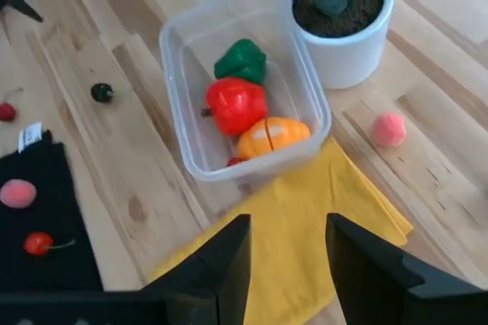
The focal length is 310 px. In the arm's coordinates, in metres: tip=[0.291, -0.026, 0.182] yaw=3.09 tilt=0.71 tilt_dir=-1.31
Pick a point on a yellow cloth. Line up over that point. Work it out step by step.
Yellow cloth: pixel (281, 240)
Where the gripper would land: (328, 255)
Error right in the picture ≈ -0.042 m
Error up in the picture ≈ 0.014 m
Picture right, in the arm's axes = (cos(yaw), sin(yaw)) = (cos(3.09), sin(3.09)) = (-0.999, 0.052)
Picture up, in the arm's axes = (-sin(yaw), cos(yaw)) = (-0.052, -0.999)
Move = error right × picture right + error up × picture up = -0.042 × (-0.999, 0.052) + 0.014 × (-0.052, -0.999) = (0.041, -0.016) m
New position = tip + move = (0.291, -0.026) + (0.041, -0.016) = (0.332, -0.042) m
Distance to move = √(0.041² + (-0.016)²) = 0.044 m
Lined up to begin with (within 0.02 m)? 0.044 ≥ 0.02, so no
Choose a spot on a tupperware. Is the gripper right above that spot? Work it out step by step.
Tupperware: pixel (185, 143)
Where the gripper would land: (328, 255)
Error right in the picture ≈ -0.105 m
Error up in the picture ≈ 0.087 m
Picture right, in the arm's axes = (cos(yaw), sin(yaw)) = (cos(3.09), sin(3.09)) = (-0.999, 0.052)
Picture up, in the arm's axes = (-sin(yaw), cos(yaw)) = (-0.052, -0.999)
Move = error right × picture right + error up × picture up = -0.105 × (-0.999, 0.052) + 0.087 × (-0.052, -0.999) = (0.100, -0.092) m
New position = tip + move = (0.291, -0.026) + (0.100, -0.092) = (0.391, -0.118) m
Distance to move = √(0.100² + (-0.092)²) = 0.136 m
Lined up (within 0.02 m)? 0.136 ≥ 0.02, so no
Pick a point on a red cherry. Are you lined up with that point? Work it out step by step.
Red cherry: pixel (38, 243)
Where the gripper would land: (328, 255)
Error right in the picture ≈ -0.307 m
Error up in the picture ≈ 0.014 m
Picture right, in the arm's axes = (cos(yaw), sin(yaw)) = (cos(3.09), sin(3.09)) = (-0.999, 0.052)
Picture up, in the arm's axes = (-sin(yaw), cos(yaw)) = (-0.052, -0.999)
Move = error right × picture right + error up × picture up = -0.307 × (-0.999, 0.052) + 0.014 × (-0.052, -0.999) = (0.306, -0.030) m
New position = tip + move = (0.291, -0.026) + (0.306, -0.030) = (0.597, -0.056) m
Distance to move = √(0.306² + (-0.030)²) = 0.307 m
Lined up (within 0.02 m)? 0.307 ≥ 0.02, so no
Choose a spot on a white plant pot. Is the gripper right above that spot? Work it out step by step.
White plant pot: pixel (348, 48)
Where the gripper would land: (328, 255)
Error right in the picture ≈ 0.032 m
Error up in the picture ≈ 0.168 m
Picture right, in the arm's axes = (cos(yaw), sin(yaw)) = (cos(3.09), sin(3.09)) = (-0.999, 0.052)
Picture up, in the arm's axes = (-sin(yaw), cos(yaw)) = (-0.052, -0.999)
Move = error right × picture right + error up × picture up = 0.032 × (-0.999, 0.052) + 0.168 × (-0.052, -0.999) = (-0.041, -0.166) m
New position = tip + move = (0.291, -0.026) + (-0.041, -0.166) = (0.250, -0.192) m
Distance to move = √((-0.041)² + (-0.166)²) = 0.171 m
Lined up (within 0.02 m)? 0.171 ≥ 0.02, so no
